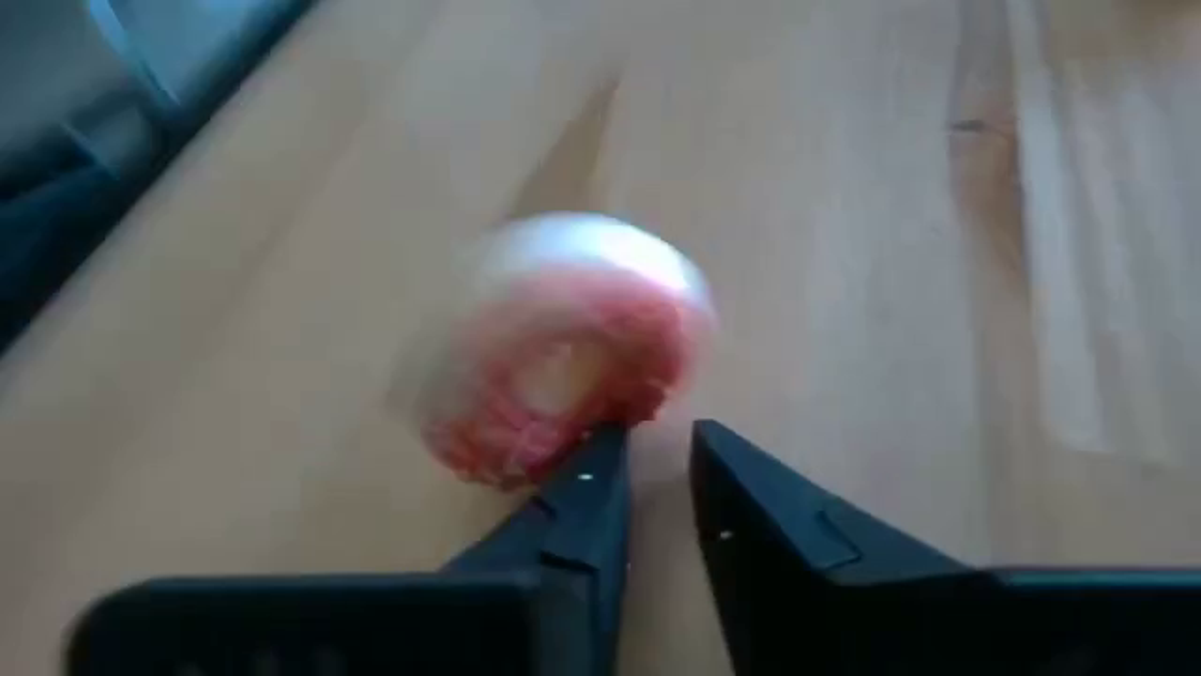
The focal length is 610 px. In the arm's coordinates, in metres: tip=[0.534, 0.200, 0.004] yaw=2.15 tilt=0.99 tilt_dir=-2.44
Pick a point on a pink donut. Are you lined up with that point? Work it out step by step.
Pink donut: at (562, 367)
Going straight down, the gripper lands at: (670, 445)
Gap right in the picture ≈ -0.015 m
Gap up in the picture ≈ 0.003 m
Picture right, in the arm's axes = (cos(yaw), sin(yaw)) = (cos(2.15), sin(2.15)) = (-0.547, 0.837)
Picture up, in the arm's axes = (-sin(yaw), cos(yaw)) = (-0.837, -0.547)
Move = gap right * picture right + gap up * picture up = -0.015 * (-0.547, 0.837) + 0.003 * (-0.837, -0.547) = (0.006, -0.014) m
Target = tip + move = (0.534, 0.200) + (0.006, -0.014) = (0.540, 0.186) m
Distance to move = sqrt(0.006^2 + (-0.014)^2) = 0.015 m
Lined up (within 0.02 m)? 0.015 < 0.02, so yes
